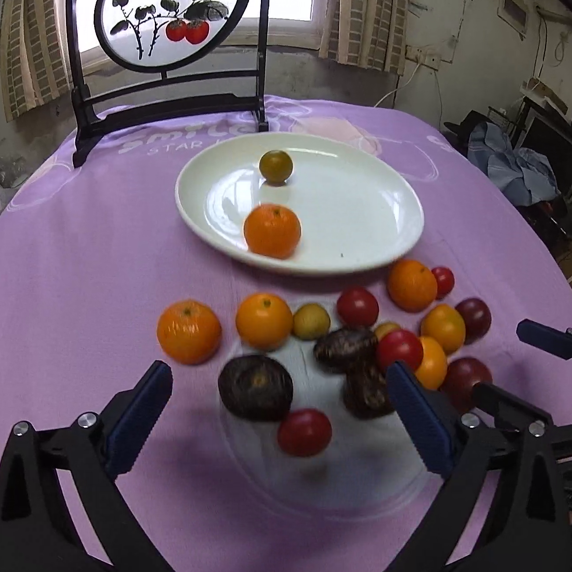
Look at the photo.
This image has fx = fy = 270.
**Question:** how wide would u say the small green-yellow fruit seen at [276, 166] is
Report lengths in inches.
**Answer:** Roughly 1.5 inches.

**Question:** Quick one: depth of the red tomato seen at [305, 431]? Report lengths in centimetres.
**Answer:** The camera is 13.0 centimetres from the red tomato seen at [305, 431].

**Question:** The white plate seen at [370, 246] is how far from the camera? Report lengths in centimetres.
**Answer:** It's about 24.2 centimetres away.

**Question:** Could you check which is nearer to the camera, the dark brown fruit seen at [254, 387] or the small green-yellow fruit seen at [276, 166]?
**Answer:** That would be the dark brown fruit.

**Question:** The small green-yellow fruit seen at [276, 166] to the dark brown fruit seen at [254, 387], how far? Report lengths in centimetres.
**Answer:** It's about 23.1 centimetres.

